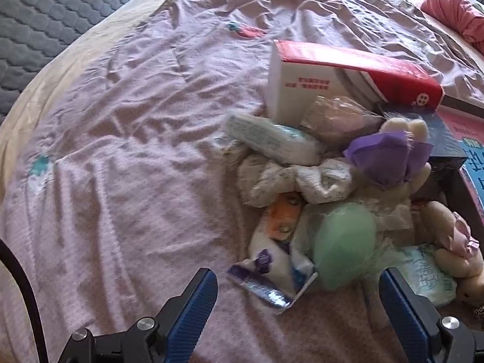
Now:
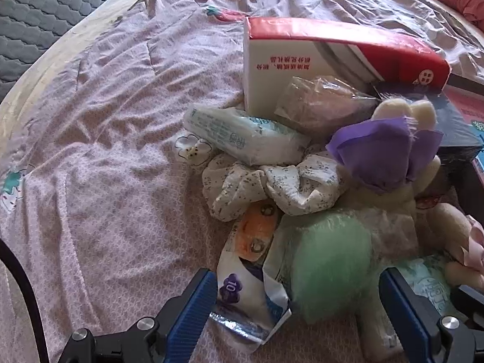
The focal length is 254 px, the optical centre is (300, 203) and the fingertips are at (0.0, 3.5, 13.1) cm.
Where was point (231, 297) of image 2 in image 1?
[263, 268]
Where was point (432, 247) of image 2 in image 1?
[424, 239]
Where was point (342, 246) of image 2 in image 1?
[353, 229]
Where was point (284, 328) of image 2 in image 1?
[305, 294]
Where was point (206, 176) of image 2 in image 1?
[243, 171]
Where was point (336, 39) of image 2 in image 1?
[351, 66]
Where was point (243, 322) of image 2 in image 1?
[271, 290]
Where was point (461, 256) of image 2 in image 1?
[447, 243]
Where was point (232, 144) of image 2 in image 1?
[268, 146]
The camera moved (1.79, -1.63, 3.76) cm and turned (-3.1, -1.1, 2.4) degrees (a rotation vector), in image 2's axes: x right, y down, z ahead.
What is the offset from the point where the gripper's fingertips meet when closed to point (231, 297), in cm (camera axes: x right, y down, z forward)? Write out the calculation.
In image 1: (263, 268)
Lens distortion: too large to triangulate
Depth by eye ≈ 12.8 cm
Right of the camera ≈ -3.7 cm
Down from the camera ≈ 5.1 cm
Offset = (right, down, depth) - fingertips = (-3.7, 5.1, 12.8) - (0.0, 3.5, 13.1) = (-3.7, 1.6, -0.3) cm
Between the fingers? maybe
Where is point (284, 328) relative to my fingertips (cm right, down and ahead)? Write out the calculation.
In image 1: (305, 294)
Lens distortion: too large to triangulate
Depth by eye ≈ 13.0 cm
Right of the camera ≈ -0.9 cm
Down from the camera ≈ 7.0 cm
Offset = (right, down, depth) - fingertips = (-0.9, 7.0, 13.0) - (0.0, 3.5, 13.1) = (-0.9, 3.5, -0.1) cm
Between the fingers? no
